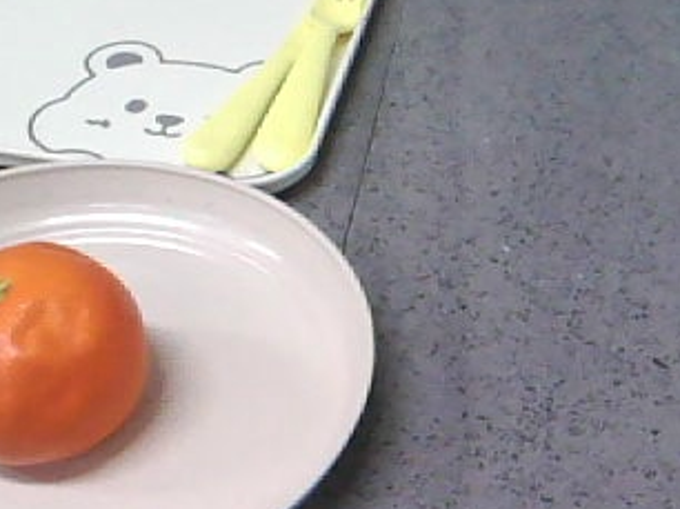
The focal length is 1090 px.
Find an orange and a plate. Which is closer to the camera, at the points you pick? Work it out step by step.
Orange: pixel (25, 358), depth ≈ 32.4 cm
Plate: pixel (254, 305), depth ≈ 40.1 cm
Compare the depths: 32.4 < 40.1
Closer: orange
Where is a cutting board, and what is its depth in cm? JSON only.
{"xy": [45, 21], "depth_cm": 55.1}
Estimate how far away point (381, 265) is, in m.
0.427
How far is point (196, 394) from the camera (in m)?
0.374
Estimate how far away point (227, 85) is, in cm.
51.4
